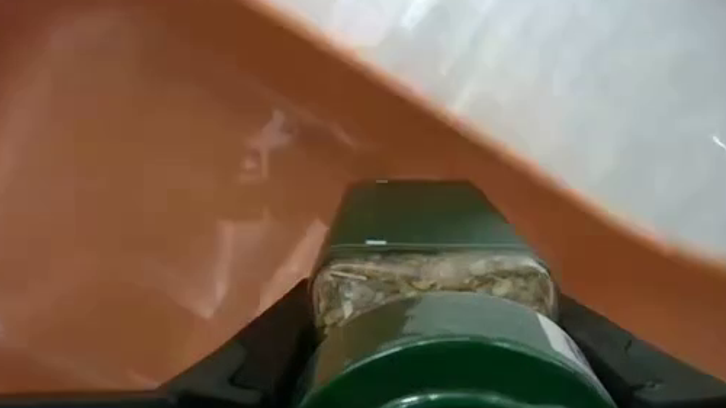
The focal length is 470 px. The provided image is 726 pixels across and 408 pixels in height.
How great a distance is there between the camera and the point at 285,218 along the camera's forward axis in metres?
0.21

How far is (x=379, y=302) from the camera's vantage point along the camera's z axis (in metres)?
0.08

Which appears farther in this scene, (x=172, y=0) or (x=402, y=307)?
(x=172, y=0)

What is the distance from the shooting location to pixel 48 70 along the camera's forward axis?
0.19m

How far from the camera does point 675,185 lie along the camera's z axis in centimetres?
22.5

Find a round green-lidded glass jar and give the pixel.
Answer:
[442,349]

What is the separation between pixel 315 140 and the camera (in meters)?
0.21

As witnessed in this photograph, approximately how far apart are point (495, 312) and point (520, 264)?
0.02m

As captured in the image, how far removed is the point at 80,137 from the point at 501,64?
182 mm

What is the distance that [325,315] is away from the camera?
0.08m

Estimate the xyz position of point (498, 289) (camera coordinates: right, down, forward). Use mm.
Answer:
(22, 14, 76)

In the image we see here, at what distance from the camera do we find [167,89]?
0.20 meters

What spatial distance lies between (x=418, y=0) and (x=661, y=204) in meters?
0.15

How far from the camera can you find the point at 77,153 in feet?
0.66

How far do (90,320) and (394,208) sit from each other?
175 mm

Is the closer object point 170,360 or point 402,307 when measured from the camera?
point 402,307

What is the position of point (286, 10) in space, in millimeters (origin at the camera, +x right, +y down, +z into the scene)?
(-31, -78, 195)
